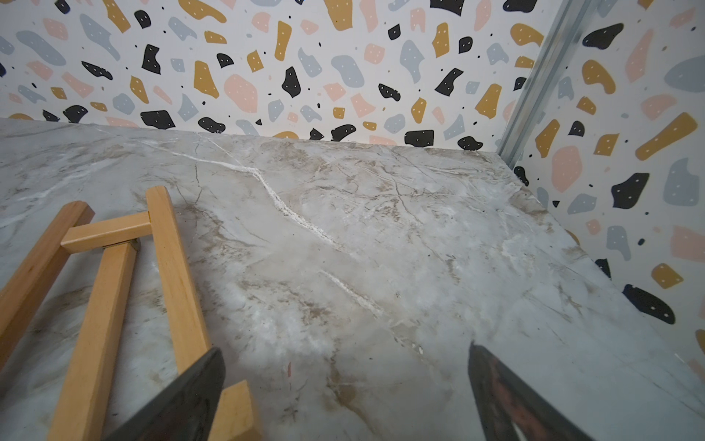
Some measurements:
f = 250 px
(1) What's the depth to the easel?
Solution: 212 millimetres
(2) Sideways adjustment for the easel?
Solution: left by 241 millimetres
